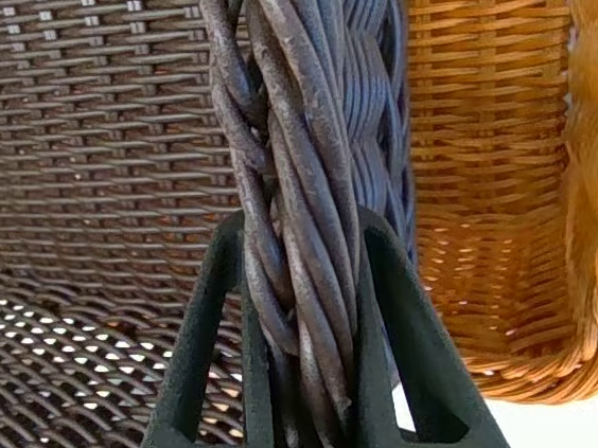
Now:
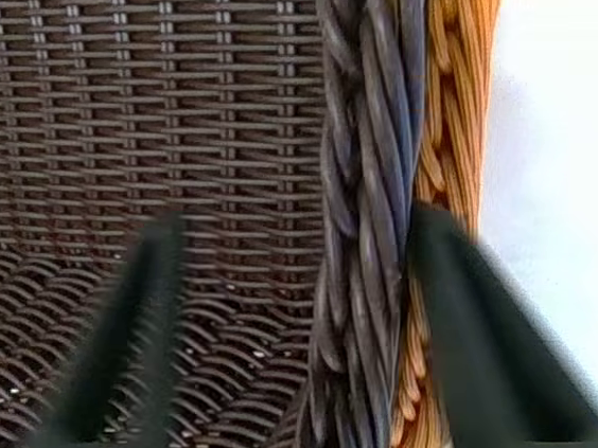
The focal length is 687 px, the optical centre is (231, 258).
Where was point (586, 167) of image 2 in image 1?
out of view
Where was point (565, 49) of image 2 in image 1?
out of view
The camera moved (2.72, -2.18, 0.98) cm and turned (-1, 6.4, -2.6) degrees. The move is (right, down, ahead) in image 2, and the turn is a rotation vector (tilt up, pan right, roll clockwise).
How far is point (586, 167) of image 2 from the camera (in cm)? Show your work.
Same point in image 1: out of view, so can't triangulate
Estimated depth ≈ 22.2 cm
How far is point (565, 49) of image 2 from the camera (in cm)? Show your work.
Same point in image 1: out of view, so can't triangulate
Estimated depth ≈ 21.6 cm
